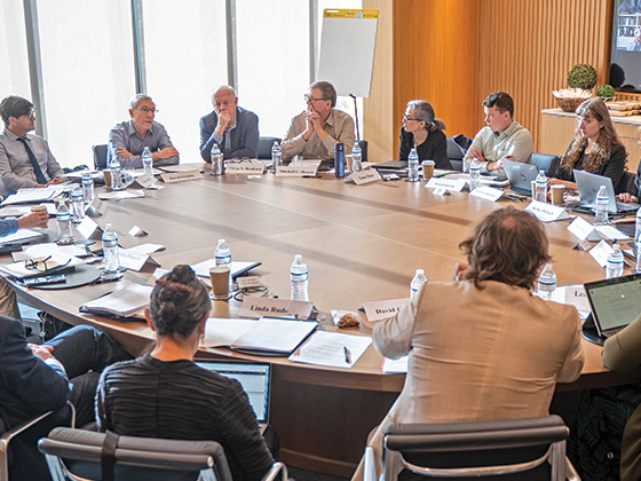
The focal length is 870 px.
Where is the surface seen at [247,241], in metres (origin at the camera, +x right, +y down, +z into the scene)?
(-0.39, 0.01, 4.81)

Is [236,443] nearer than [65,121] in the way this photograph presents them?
Yes

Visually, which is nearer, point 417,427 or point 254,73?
point 417,427

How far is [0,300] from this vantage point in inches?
186

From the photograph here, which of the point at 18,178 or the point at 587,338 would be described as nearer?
the point at 587,338

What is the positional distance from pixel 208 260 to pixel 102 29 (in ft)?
16.0

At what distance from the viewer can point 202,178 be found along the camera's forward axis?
670 cm

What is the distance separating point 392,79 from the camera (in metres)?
9.46

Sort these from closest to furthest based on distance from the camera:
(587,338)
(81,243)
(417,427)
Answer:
1. (417,427)
2. (587,338)
3. (81,243)

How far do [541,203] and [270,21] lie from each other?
5.33m

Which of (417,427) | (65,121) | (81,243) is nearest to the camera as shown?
(417,427)

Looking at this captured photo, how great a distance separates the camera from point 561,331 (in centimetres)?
249

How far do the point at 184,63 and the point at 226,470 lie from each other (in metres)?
7.38

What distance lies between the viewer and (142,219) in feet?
17.5

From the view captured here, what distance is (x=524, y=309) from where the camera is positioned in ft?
8.14

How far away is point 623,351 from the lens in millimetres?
2800

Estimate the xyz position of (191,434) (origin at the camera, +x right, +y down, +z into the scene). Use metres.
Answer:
(-0.35, 0.53, 2.40)

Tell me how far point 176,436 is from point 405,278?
6.11 feet

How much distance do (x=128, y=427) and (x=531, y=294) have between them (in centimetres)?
121

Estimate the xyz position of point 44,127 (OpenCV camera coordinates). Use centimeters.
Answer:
(-251, -102, 832)

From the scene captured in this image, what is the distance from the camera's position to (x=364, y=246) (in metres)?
4.65

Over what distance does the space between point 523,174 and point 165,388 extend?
149 inches

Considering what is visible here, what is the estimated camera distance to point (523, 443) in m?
2.17
